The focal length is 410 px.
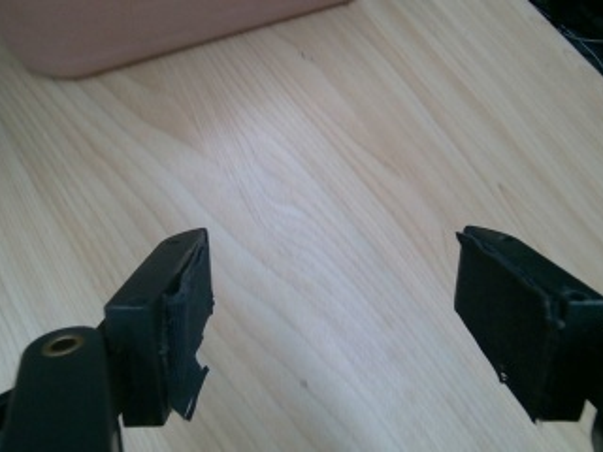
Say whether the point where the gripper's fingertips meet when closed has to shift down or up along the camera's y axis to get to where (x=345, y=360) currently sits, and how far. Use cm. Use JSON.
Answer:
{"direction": "down", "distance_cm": 5.7}

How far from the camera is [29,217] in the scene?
190 millimetres

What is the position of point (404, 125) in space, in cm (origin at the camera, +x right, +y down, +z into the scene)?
(6.9, -6.7, 27.4)

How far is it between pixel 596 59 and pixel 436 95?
5.473ft

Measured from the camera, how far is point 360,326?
209 millimetres

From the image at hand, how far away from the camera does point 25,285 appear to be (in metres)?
0.178

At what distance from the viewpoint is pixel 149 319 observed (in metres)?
0.065

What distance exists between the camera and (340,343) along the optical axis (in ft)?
0.664

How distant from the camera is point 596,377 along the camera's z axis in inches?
2.69

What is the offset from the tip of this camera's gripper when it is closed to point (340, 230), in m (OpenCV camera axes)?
(0.013, -0.006, 0.116)

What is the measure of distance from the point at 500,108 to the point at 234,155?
20.6cm

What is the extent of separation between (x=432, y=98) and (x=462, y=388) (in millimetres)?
193

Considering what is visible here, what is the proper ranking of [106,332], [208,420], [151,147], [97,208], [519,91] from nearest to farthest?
[106,332]
[208,420]
[97,208]
[151,147]
[519,91]

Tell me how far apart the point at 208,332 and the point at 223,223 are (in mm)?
56

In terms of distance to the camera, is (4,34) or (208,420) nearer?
(208,420)

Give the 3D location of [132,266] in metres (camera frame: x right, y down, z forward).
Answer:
(-0.080, 0.019, 0.193)

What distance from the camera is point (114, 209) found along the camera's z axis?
20.2 centimetres

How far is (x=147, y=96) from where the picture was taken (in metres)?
0.234

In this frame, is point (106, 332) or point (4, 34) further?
point (4, 34)

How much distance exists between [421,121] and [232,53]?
133 mm

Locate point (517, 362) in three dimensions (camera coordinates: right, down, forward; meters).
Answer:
(0.041, 0.026, 0.077)

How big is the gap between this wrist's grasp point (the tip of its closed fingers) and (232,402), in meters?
0.104

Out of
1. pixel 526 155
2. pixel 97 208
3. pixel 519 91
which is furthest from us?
pixel 519 91

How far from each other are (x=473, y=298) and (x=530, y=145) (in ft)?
0.823

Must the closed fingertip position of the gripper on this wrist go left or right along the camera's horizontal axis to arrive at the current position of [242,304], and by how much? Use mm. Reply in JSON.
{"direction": "left", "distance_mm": 37}

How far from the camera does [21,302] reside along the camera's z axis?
17.6 centimetres

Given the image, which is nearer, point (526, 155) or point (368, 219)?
point (368, 219)
